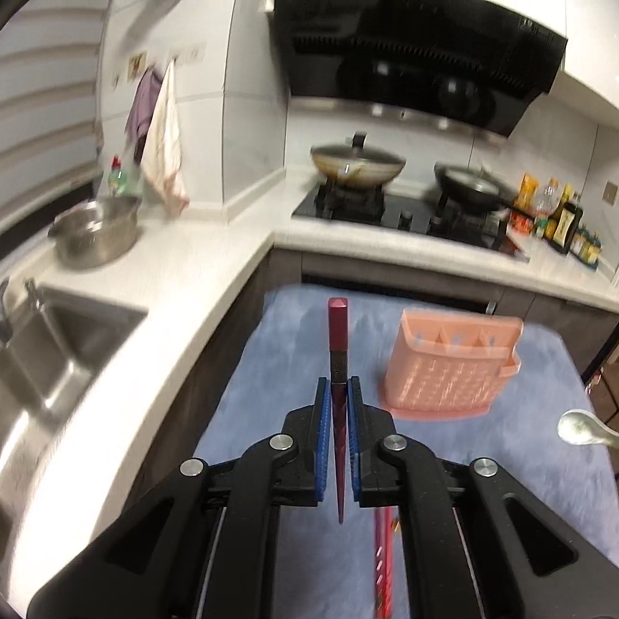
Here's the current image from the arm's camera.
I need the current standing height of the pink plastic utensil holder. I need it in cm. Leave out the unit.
14.5
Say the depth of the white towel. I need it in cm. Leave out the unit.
56.4
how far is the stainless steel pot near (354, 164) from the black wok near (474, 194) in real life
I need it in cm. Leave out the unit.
38.6
